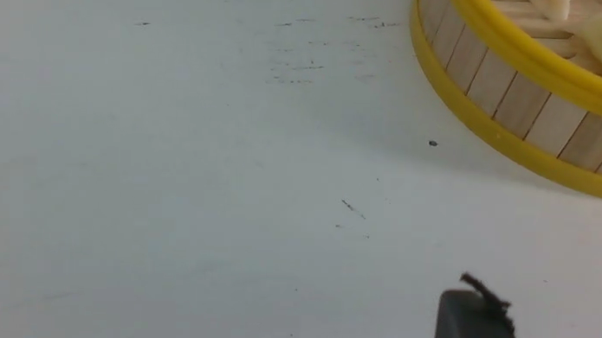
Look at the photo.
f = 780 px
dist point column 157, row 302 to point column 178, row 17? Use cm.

About 17.3 centimetres.

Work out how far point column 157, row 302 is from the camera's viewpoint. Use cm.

About 32.6 centimetres.

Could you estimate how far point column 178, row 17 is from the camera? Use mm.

About 428 millimetres.

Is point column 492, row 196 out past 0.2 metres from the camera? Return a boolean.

True

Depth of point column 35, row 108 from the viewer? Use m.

About 0.377 metres.

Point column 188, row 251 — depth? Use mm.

About 343 millimetres.

